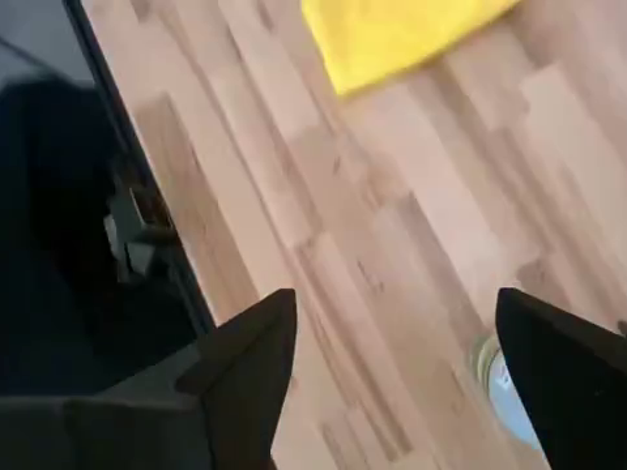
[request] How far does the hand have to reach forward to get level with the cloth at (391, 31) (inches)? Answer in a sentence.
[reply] It's 14.3 inches.
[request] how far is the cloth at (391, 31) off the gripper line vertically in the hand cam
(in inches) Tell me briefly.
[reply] Approximately 3.9 inches up.
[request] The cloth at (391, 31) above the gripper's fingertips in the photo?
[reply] Yes.
